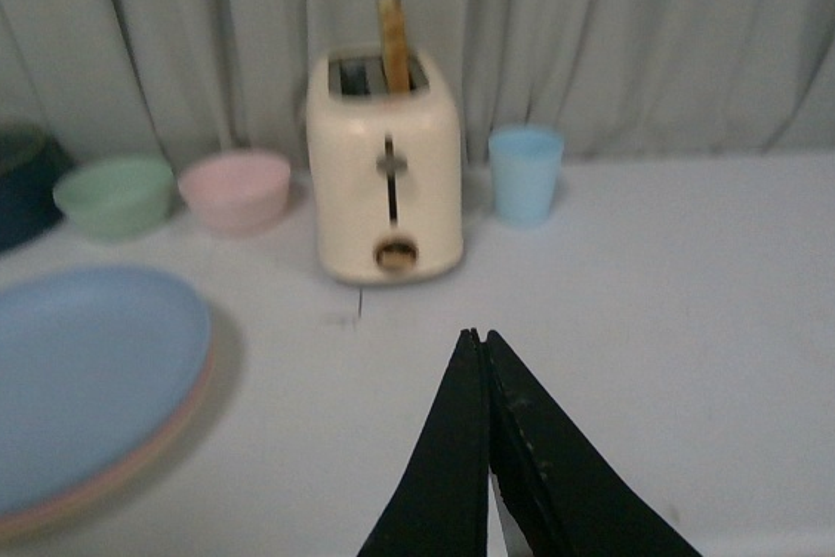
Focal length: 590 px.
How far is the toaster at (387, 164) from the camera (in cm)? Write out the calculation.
True span ≈ 12.3 cm
Endpoints: (310, 169), (460, 160)
Span in the image = √((460 - 310)² + (169 - 160)²) = 150 px
Distance from the camera = focal length · true span / span in the image = 590 · 12.3 / 150 = 48.4 cm
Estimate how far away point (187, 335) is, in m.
0.455
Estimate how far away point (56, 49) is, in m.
0.610
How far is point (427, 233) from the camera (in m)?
0.497
